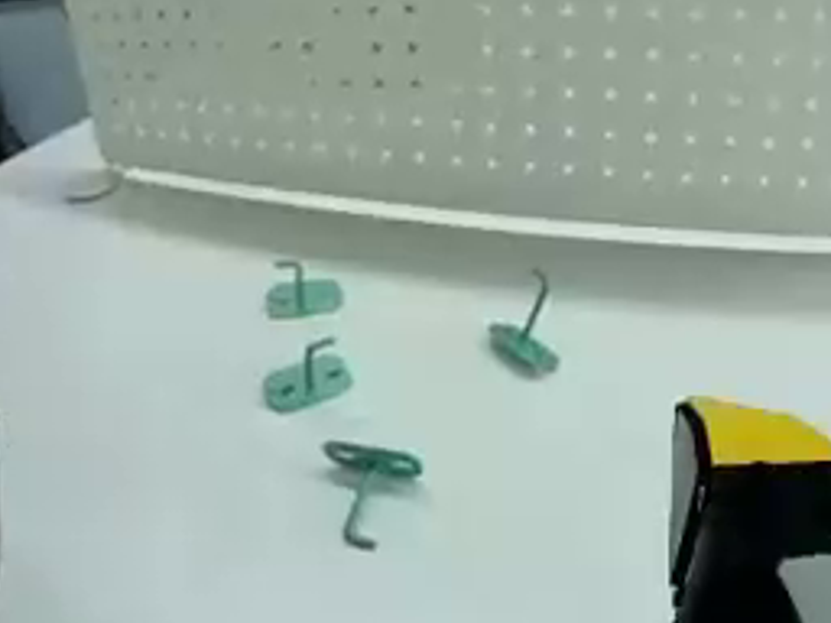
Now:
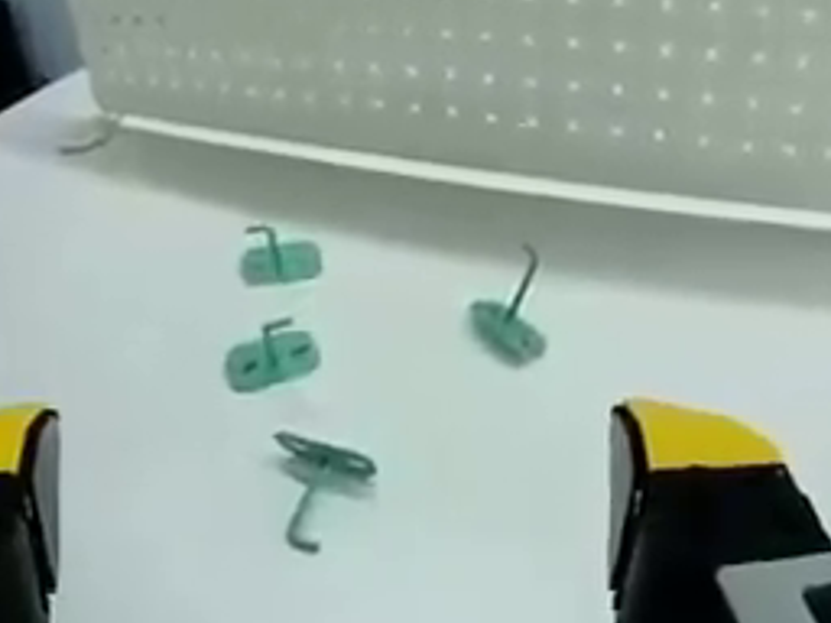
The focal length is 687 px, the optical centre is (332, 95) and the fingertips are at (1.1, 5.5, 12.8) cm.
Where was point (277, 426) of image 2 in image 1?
[322, 438]
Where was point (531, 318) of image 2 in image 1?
[543, 337]
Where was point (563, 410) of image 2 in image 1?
[579, 418]
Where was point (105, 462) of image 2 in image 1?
[142, 478]
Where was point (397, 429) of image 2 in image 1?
[434, 438]
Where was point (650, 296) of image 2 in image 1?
[648, 315]
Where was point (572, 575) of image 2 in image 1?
[606, 581]
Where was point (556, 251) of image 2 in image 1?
[560, 278]
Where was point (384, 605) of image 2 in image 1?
[441, 594]
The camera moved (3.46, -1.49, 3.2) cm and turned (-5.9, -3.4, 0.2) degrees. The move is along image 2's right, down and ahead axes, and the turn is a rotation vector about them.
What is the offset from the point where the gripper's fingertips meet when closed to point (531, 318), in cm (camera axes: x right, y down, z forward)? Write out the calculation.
Same point in image 1: (543, 337)
Lens distortion: too large to triangulate
Depth by eye ≈ 31.5 cm
Right of the camera ≈ 9.8 cm
Down from the camera ≈ 11.0 cm
From the fingertips = (right, down, depth) − fingertips = (9.8, 11.0, 31.5) − (1.1, 5.5, 12.8) = (8.7, 5.5, 18.7) cm
Would closing now pinch that exact spot? no
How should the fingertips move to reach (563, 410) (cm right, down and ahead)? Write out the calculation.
Same point in image 1: (579, 418)
Lens distortion: significant, but it mostly cancels in the depth
With the camera's turn undone = (579, 418) rotated by (5.9, 3.4, -0.2) degrees = (616, 341)
Shift in y = 341 − 410 = -69 px
Pixels from centre = 341 − 95 = 246 px
Depth = (focal length × move down − pixels from centre × move ahead) / shift = (687 × (-1.49) − 246 × 3.2) / (-69) = (-1023.63 − 787.2) / (-69) = -1810.83 / (-69) = 26.2 cm
Right of the camera ≈ 9.9 cm
Down from the camera ≈ 13.6 cm
From the fingertips = (right, down, depth) − fingertips = (9.9, 13.6, 26.2) − (1.1, 5.5, 12.8) = (8.8, 8.1, 13.4) cm
Would closing now pinch that exact spot? no
